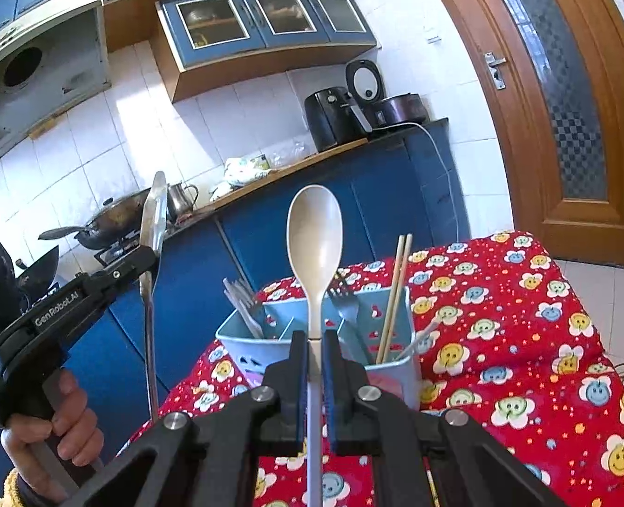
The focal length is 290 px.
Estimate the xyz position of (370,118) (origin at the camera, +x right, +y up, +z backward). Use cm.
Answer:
(28.7, 66.3, -127.3)

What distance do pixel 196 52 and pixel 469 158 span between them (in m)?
1.361

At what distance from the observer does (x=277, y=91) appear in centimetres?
132.1

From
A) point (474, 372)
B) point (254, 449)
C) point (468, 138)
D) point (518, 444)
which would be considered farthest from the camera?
point (468, 138)

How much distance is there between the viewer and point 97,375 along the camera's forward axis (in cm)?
57.0

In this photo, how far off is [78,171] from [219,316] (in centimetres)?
90.4

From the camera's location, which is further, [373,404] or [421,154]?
[421,154]

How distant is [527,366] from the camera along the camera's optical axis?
8.43 inches

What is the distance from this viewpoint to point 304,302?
28.6 centimetres

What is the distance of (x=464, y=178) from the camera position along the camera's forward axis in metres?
1.356

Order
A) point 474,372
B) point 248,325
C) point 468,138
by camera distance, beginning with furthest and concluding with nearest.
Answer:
point 468,138 → point 248,325 → point 474,372

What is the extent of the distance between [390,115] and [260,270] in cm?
100.5

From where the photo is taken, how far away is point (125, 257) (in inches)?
6.88

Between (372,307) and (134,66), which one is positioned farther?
(134,66)

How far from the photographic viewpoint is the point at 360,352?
10.99 inches

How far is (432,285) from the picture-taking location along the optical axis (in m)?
0.392

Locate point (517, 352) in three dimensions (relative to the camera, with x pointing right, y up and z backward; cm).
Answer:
(20.8, -9.7, -22.2)

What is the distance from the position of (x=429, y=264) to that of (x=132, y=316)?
2.326 ft

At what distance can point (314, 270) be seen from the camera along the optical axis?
14.2 centimetres

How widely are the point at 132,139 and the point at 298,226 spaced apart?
123.3 centimetres

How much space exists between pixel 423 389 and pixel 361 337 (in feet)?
0.302

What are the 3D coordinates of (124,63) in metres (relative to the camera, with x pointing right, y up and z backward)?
(-0.868, 0.901, -0.888)

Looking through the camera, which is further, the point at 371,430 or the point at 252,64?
the point at 252,64
